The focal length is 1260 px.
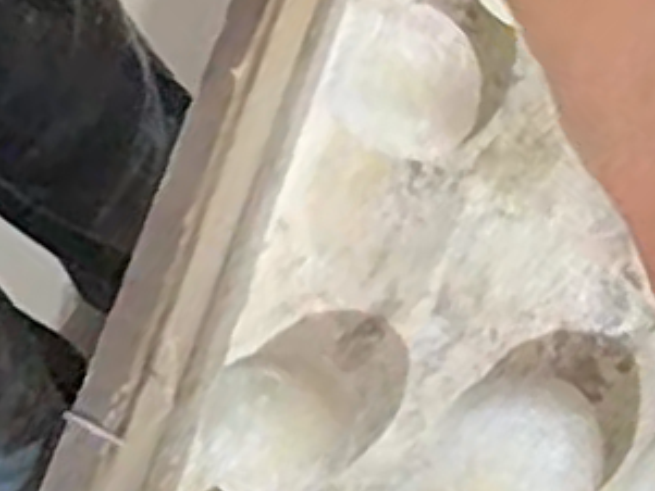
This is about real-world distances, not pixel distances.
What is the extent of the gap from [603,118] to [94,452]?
0.641 feet

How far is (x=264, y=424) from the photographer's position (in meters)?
0.415

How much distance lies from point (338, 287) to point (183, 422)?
7.6cm

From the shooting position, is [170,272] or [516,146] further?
[516,146]

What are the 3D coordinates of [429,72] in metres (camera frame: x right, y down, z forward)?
(0.037, -0.062, 0.454)

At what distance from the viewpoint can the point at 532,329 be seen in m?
0.464

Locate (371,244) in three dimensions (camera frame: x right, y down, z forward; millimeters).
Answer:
(17, 0, 482)

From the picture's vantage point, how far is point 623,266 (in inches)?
18.47

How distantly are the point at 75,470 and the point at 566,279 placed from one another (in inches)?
7.48

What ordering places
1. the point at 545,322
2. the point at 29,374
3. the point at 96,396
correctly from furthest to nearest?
the point at 29,374 > the point at 545,322 > the point at 96,396

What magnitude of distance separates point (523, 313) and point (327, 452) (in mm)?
97

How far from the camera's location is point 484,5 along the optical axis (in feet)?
1.630

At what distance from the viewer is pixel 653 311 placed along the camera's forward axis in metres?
0.463

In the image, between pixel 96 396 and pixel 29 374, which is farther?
pixel 29 374

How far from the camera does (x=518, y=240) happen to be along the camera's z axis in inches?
18.79

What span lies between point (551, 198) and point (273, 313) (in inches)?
4.54

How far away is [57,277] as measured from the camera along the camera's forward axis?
108.3cm

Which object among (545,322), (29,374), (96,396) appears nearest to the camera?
(96,396)

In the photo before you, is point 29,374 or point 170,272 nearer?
point 170,272

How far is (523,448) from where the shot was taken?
407 millimetres

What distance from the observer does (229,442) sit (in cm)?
42.5

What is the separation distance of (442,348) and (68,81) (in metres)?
0.382

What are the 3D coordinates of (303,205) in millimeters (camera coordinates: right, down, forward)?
(-9, -15, 490)
